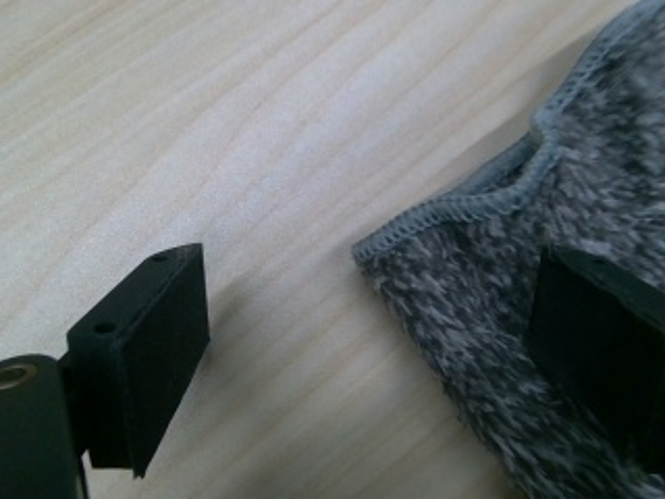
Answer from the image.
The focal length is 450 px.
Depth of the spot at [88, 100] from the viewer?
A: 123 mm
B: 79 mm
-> A
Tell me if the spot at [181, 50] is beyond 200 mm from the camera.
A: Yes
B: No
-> B
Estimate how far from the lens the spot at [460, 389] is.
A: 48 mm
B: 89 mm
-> B
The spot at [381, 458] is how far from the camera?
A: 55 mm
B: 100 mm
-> B
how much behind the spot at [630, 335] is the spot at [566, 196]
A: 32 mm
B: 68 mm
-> A
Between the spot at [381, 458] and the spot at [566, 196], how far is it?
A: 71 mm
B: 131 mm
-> A
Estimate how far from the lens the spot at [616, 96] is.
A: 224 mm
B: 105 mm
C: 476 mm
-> B
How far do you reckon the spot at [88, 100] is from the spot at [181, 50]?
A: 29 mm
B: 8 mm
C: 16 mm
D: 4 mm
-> A
